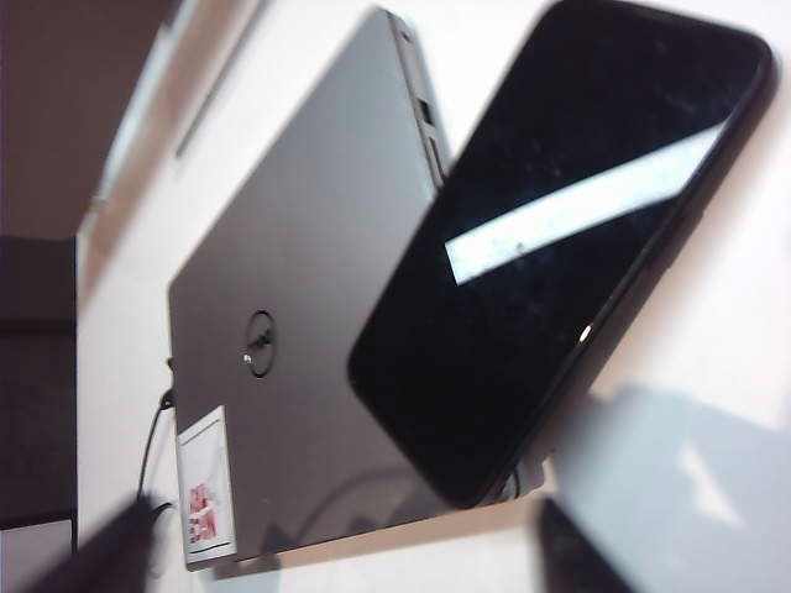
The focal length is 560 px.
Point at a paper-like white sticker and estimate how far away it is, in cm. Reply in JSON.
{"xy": [204, 475], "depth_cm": 38.8}
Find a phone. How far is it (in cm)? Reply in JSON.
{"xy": [624, 108], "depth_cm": 16.6}
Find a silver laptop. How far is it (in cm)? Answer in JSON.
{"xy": [287, 463], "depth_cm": 30.1}
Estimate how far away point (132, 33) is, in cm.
56.9
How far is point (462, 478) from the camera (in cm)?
18.5
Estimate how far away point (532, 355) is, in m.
0.173
